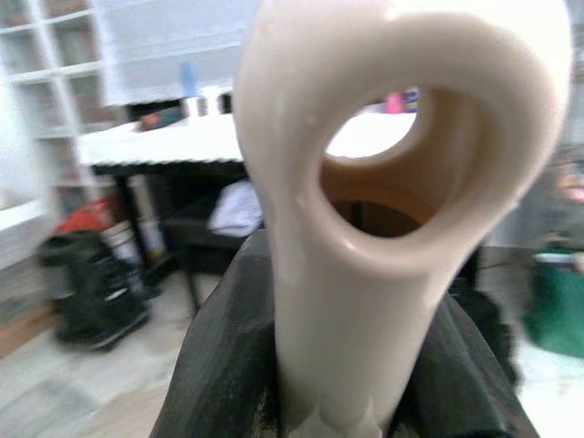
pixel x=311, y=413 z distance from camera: 6 cm.
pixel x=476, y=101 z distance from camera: 6 cm.
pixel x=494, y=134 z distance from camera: 6 cm.
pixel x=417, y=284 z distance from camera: 6 cm.
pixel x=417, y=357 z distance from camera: 6 cm.
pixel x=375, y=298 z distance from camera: 6 cm.
